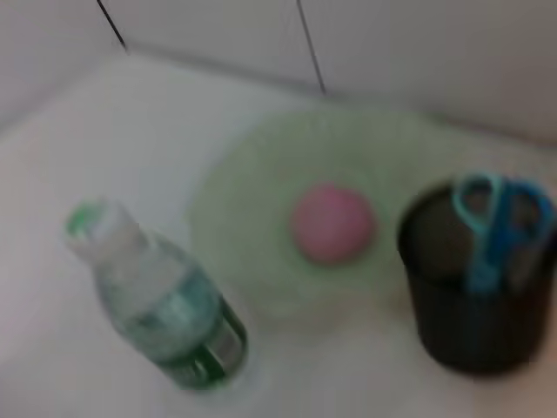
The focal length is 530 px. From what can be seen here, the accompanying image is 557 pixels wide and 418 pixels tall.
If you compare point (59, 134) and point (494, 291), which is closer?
point (494, 291)

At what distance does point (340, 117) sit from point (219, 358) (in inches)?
9.55

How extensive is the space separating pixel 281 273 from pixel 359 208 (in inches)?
3.26

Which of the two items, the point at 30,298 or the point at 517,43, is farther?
the point at 30,298

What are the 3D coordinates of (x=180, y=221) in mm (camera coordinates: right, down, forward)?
(-100, 11, 506)

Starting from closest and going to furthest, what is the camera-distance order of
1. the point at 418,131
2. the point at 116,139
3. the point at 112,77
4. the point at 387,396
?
the point at 387,396 < the point at 418,131 < the point at 116,139 < the point at 112,77

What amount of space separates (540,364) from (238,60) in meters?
0.48

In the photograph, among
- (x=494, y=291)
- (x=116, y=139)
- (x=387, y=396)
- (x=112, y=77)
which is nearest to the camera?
(x=494, y=291)

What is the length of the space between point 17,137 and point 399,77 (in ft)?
1.69

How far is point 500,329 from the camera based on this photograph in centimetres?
28.6

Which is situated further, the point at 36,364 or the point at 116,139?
the point at 116,139

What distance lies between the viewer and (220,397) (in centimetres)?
36.6

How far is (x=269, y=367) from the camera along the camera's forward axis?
37.2 centimetres

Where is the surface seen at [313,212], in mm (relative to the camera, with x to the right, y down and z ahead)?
(22, 2, 395)

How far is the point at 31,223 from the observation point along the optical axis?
1.878 feet

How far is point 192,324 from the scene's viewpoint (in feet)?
0.98

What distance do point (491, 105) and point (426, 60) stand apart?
67 mm

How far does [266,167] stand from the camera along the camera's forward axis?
0.47 meters

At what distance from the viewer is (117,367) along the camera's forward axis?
0.41m

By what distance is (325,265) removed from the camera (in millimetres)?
409

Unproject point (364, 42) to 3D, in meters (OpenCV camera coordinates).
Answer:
(0.074, -0.156, 0.492)

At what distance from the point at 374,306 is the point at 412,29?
0.23 m

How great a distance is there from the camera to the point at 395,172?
0.46 meters
